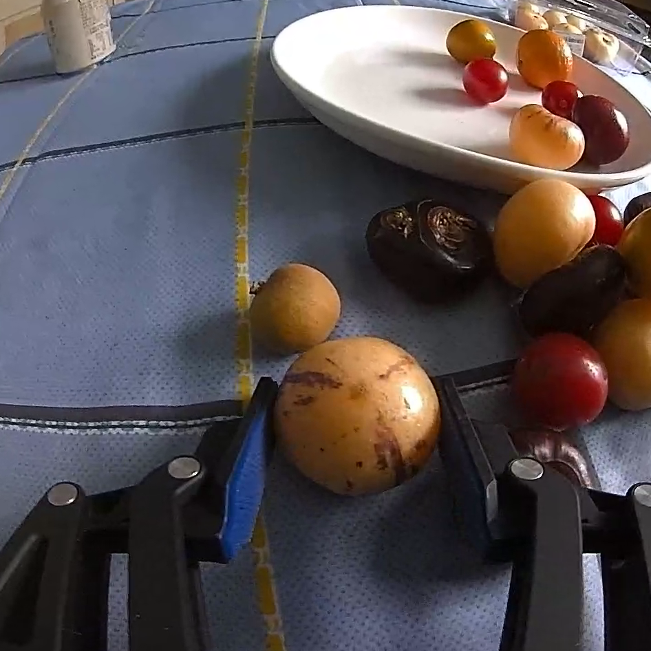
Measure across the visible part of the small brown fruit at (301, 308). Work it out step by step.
Actual span ≈ 2.9 cm
Edge pixels: (250, 308), (341, 308)
Apparent span = 341 - 250 = 91 px
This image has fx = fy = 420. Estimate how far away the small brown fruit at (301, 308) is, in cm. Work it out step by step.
Distance = focal length × actual span / apparent span = 420 × 2.9 / 91 = 13.4 cm
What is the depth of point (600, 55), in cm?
38.1
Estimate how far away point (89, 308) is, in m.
0.144
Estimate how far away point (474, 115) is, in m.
0.242
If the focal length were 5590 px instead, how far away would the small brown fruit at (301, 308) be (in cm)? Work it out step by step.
Distance = focal length × actual span / apparent span = 5590 × 2.9 / 91 = 178.1 cm
